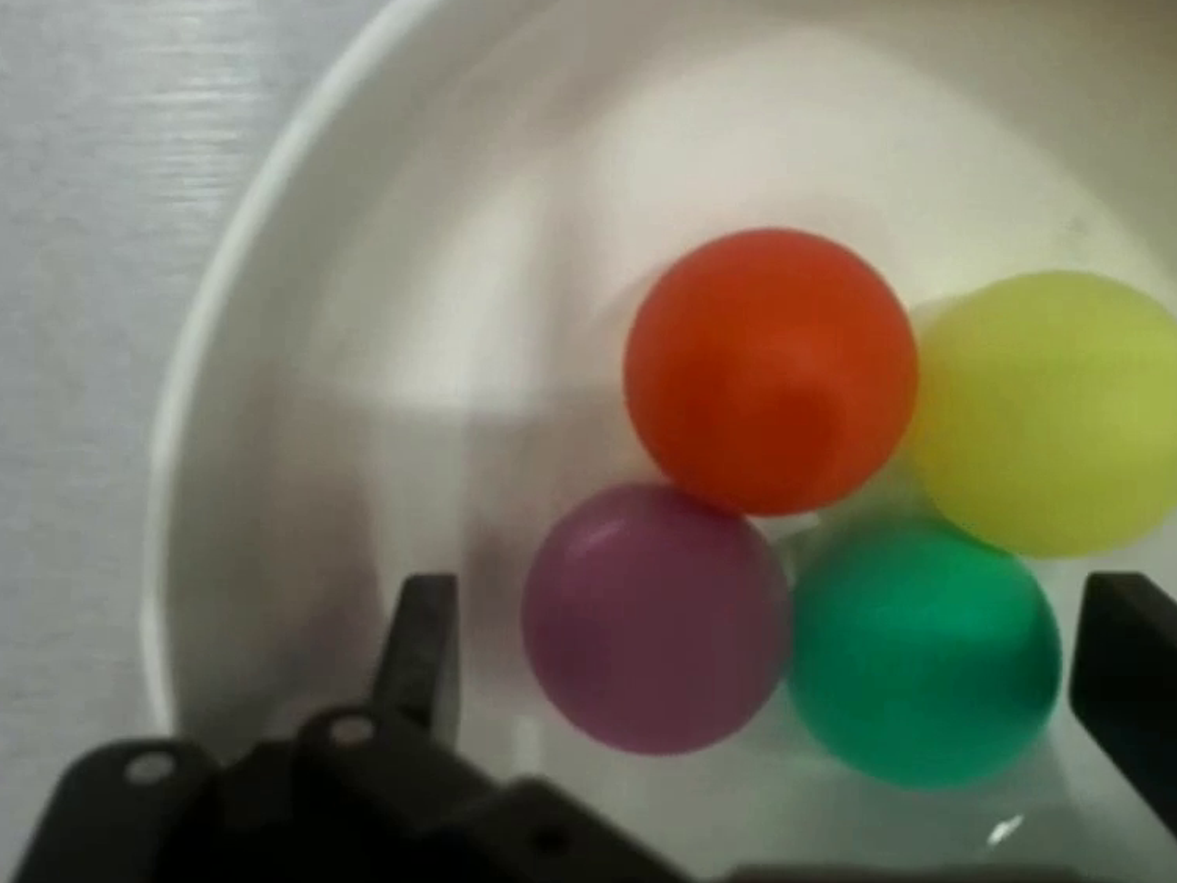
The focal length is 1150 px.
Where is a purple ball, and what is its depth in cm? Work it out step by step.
Pixel: (654, 618)
Opposite edges: (530, 568), (780, 678)
Span in the image = √((780 - 530)² + (678 - 568)²) = 273 px
Real span ≈ 4.0 cm
Depth = focal length × real span / span in the image = 1150 × 4.0 / 273 = 16.8 cm
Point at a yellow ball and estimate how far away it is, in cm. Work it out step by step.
Pixel: (1060, 416)
Opposite edges: (1038, 558), (1085, 273)
Span in the image = √((1085 - 1038)² + (558 - 273)²) = 289 px
Real span ≈ 3.9 cm
Depth = focal length × real span / span in the image = 1150 × 3.9 / 289 = 15.5 cm
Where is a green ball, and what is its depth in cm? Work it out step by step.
Pixel: (927, 653)
Opposite edges: (793, 592), (1047, 719)
Span in the image = √((1047 - 793)² + (719 - 592)²) = 284 px
Real span ≈ 3.9 cm
Depth = focal length × real span / span in the image = 1150 × 3.9 / 284 = 15.8 cm
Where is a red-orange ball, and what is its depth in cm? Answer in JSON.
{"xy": [773, 370], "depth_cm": 14.5}
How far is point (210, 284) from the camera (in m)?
0.106
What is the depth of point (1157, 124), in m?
0.150
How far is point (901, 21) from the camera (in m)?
0.149
